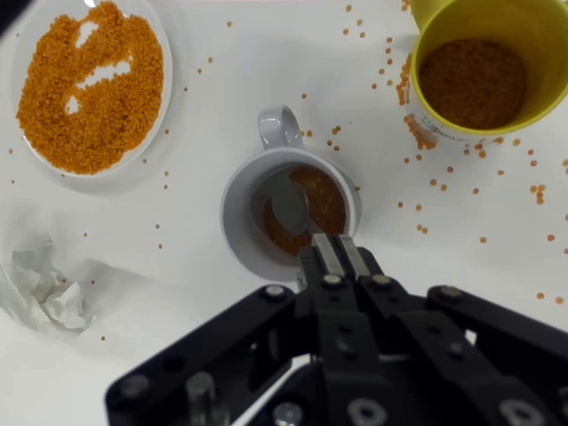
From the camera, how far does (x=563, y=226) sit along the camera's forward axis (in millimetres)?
312

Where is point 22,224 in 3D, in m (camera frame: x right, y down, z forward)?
(-0.289, 0.013, 0.427)

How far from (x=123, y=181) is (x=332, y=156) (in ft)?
0.68

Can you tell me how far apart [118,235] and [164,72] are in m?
0.17

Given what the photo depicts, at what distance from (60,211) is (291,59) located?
0.934 ft

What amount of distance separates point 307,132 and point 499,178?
6.00 inches

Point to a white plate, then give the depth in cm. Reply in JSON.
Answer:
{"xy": [167, 74], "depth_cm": 36.3}

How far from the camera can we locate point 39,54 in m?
0.40

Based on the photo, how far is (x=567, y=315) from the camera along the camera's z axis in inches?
12.39

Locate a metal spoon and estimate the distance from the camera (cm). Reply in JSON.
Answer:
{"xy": [290, 206], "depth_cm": 34.5}

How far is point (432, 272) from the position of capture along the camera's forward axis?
334 mm

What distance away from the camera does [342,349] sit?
3.49 inches

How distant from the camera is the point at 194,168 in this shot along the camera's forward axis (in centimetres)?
37.6

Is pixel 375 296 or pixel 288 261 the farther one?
pixel 288 261

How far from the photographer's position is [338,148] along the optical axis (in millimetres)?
346

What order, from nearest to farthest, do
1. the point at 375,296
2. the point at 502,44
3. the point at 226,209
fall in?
1. the point at 375,296
2. the point at 226,209
3. the point at 502,44

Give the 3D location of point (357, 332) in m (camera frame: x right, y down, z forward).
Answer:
(0.017, 0.028, 0.095)

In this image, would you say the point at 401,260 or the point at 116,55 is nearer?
the point at 401,260

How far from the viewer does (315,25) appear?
0.34m
